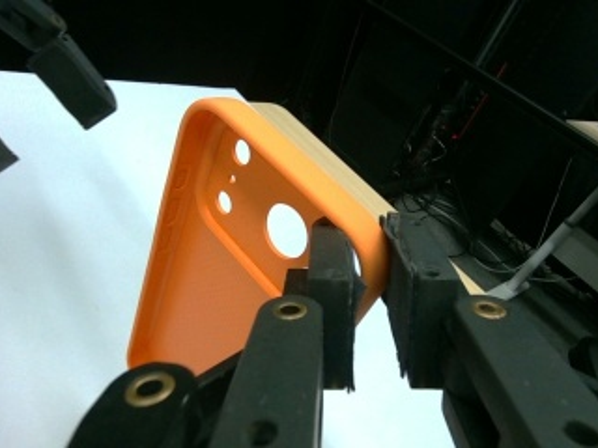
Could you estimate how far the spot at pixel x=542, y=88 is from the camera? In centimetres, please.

approximately 144.9 centimetres

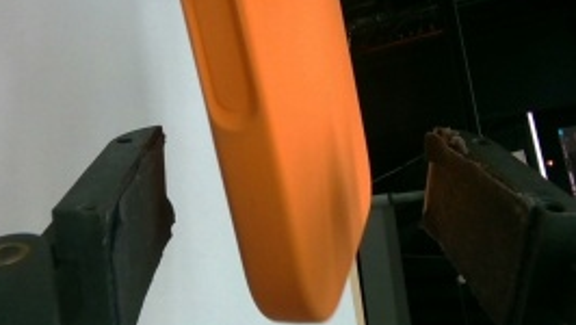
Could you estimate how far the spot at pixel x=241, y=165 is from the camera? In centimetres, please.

approximately 6.9 centimetres

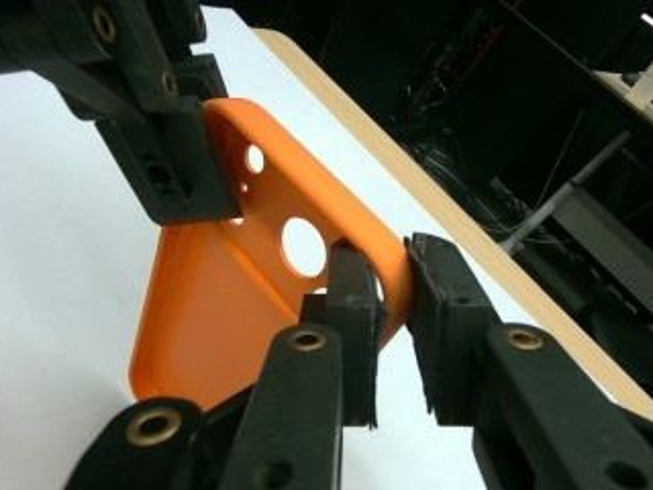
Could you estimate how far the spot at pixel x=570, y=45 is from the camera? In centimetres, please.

approximately 137.8 centimetres

